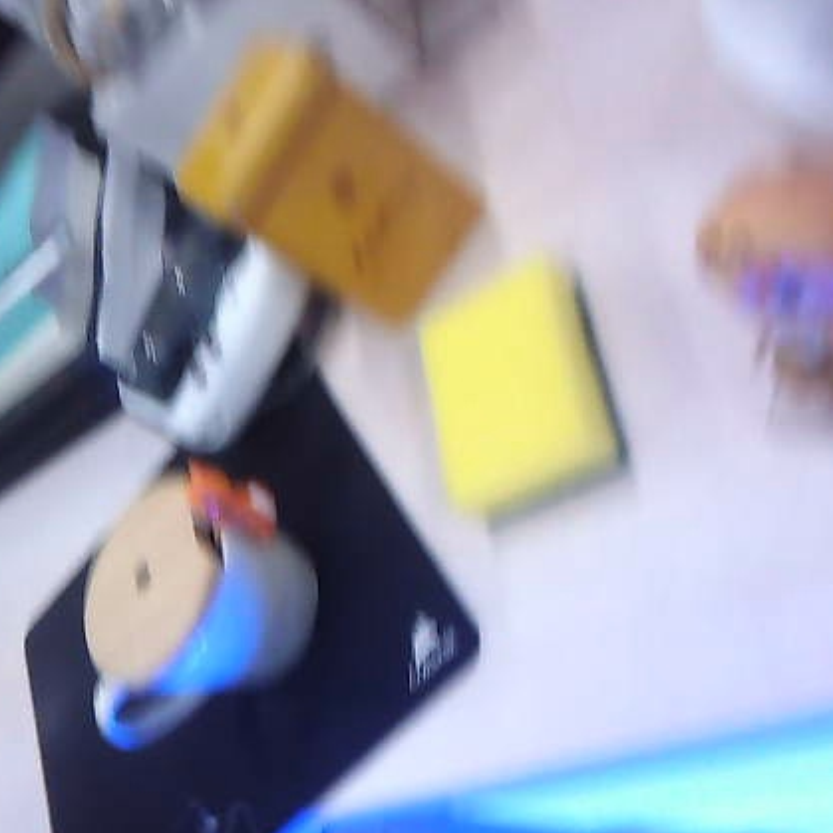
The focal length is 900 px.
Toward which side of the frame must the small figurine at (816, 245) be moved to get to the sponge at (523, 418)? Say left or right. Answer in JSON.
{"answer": "left"}
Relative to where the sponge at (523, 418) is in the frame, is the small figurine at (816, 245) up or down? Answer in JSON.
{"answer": "up"}
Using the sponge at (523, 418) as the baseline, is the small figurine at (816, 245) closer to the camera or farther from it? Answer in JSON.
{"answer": "closer"}
